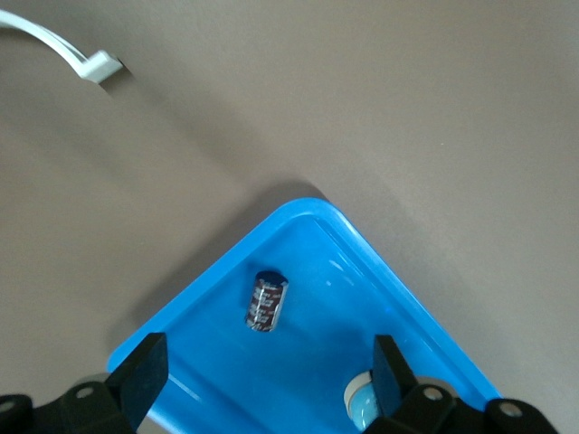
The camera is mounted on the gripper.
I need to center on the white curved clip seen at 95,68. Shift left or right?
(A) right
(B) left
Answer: B
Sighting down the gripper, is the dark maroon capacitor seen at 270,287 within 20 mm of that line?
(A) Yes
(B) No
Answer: A
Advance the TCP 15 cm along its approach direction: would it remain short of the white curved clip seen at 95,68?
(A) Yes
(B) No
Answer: B
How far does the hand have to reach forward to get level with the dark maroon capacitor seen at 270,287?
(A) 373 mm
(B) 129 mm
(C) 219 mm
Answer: B
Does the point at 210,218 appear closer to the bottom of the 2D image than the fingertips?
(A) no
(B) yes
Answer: A
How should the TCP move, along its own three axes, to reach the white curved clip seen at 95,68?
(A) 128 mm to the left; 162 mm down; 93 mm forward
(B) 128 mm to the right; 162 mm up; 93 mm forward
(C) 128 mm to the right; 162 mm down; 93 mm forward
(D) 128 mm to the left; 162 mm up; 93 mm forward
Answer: D
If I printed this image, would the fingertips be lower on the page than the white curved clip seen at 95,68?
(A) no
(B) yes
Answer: B
